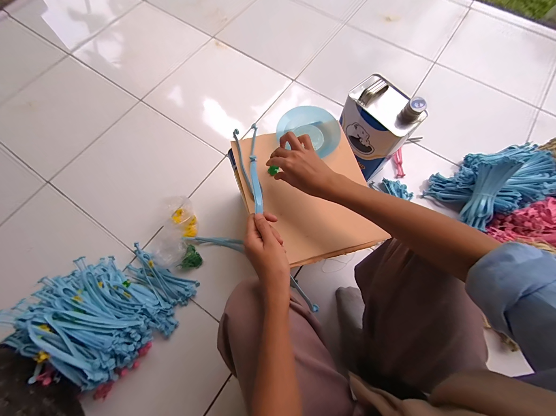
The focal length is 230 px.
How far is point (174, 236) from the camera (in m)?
0.621
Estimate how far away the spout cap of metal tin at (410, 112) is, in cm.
52.5
